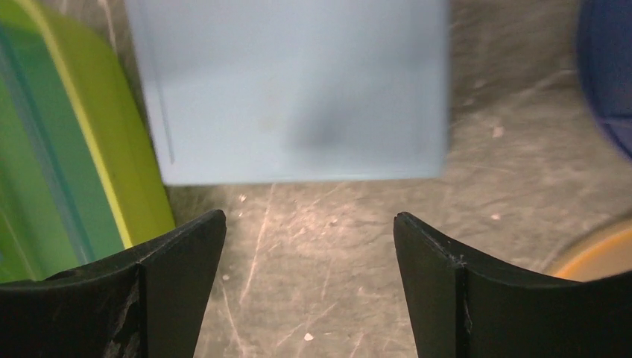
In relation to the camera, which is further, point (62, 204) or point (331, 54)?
point (62, 204)

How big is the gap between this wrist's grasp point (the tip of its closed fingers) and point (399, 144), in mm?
69

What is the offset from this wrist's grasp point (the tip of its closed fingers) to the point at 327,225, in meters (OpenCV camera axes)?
(0.011, 0.025, 0.148)

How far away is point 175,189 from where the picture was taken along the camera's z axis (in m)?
0.332

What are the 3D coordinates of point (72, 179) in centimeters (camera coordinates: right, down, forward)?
(-28.2, 0.2, 36.1)

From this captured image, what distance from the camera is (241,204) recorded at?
31.6 cm

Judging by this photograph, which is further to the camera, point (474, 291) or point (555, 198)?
point (555, 198)

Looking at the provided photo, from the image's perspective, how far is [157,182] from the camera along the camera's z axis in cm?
31.6

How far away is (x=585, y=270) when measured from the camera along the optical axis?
23.5cm

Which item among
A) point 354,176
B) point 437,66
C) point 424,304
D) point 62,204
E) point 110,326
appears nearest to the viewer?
point 110,326

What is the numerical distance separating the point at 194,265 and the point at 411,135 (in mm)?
126

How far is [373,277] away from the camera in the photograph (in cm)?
29.8

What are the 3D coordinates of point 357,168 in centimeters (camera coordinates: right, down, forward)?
(2.1, -0.5, 19.1)

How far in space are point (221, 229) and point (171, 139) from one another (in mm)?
106

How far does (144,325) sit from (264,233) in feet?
0.772

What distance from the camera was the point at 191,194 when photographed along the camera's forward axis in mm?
328

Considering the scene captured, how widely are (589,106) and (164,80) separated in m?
0.289

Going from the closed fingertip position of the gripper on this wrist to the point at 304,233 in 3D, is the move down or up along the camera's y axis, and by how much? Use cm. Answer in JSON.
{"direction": "down", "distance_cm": 3.4}

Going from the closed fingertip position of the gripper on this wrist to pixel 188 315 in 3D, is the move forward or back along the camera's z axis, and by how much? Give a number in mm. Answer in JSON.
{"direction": "back", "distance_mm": 40}

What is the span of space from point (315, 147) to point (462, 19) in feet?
0.478

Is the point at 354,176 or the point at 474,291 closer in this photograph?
the point at 474,291

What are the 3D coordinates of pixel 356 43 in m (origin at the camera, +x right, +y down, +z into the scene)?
(0.019, -0.072, 0.173)

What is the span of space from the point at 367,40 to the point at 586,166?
190 millimetres

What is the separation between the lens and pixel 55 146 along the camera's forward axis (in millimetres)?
353

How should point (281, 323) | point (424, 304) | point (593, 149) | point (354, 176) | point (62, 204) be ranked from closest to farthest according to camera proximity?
point (424, 304) < point (354, 176) < point (593, 149) < point (281, 323) < point (62, 204)

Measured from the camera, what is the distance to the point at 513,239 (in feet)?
0.846

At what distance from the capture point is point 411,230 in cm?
12.1
